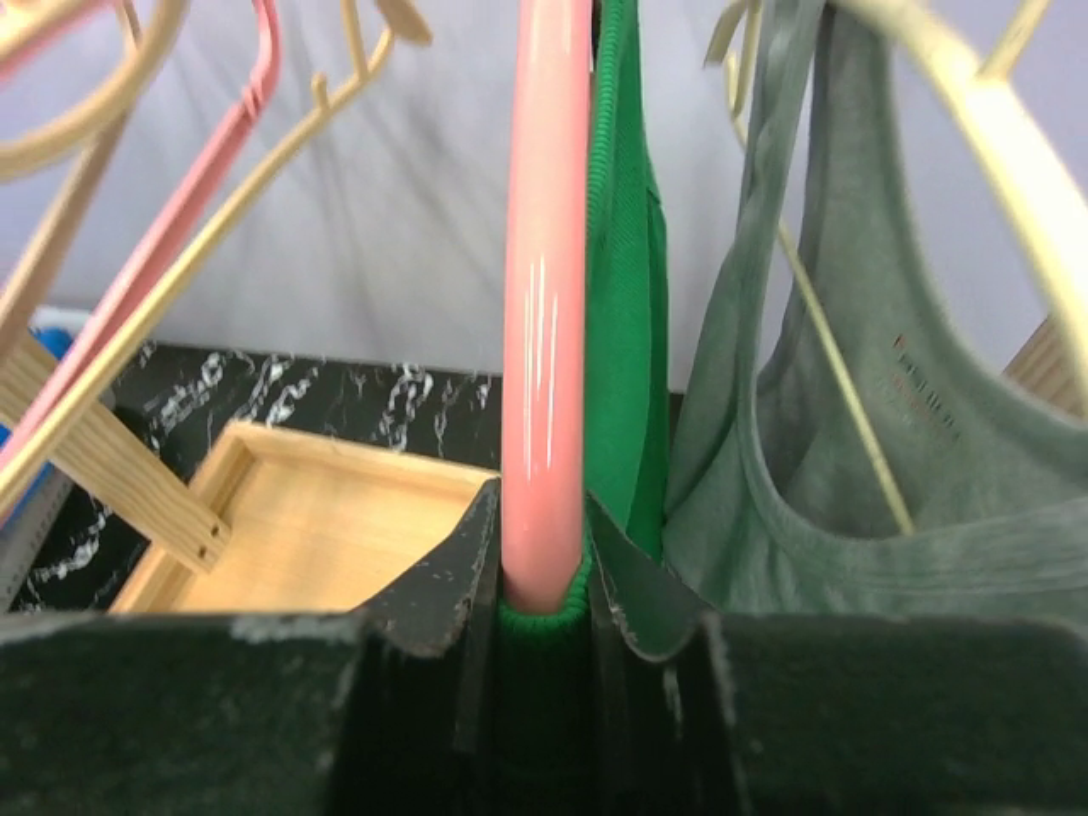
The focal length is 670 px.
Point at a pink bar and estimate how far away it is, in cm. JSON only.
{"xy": [549, 143], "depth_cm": 9.6}
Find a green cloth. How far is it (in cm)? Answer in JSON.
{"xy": [779, 526], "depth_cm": 27.7}
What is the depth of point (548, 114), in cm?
9.6
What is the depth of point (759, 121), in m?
0.26
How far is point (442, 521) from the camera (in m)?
0.63
